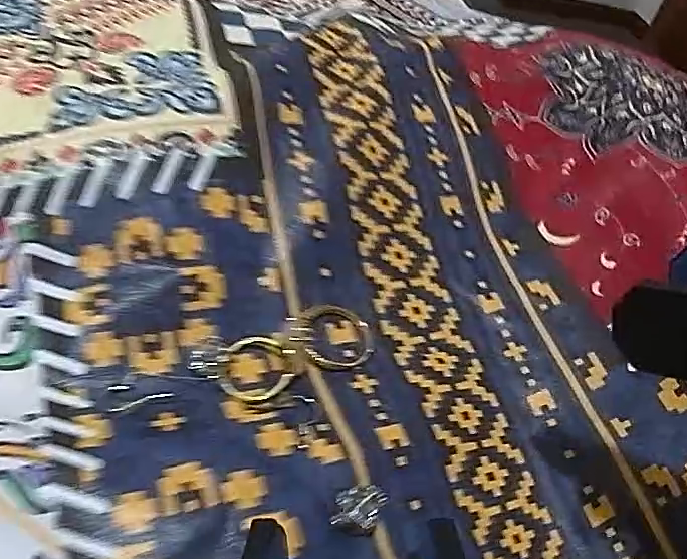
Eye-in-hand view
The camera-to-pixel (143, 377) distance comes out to 0.15 metres.
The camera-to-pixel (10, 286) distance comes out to 0.15 metres.
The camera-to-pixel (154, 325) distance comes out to 0.15 metres.
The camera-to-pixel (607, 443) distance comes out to 0.15 metres.
